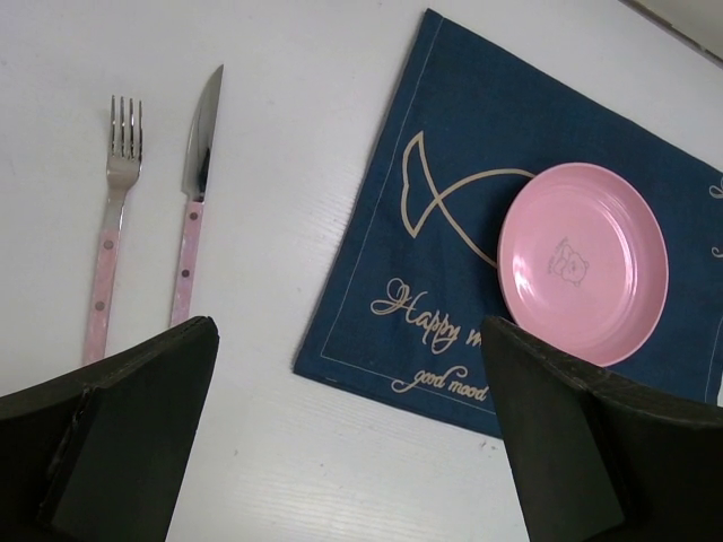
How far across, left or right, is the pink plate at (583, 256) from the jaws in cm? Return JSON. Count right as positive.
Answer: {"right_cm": 23.0}
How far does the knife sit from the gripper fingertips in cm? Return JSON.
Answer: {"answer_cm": 28.4}
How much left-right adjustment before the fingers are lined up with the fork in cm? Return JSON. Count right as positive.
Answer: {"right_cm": -17.9}
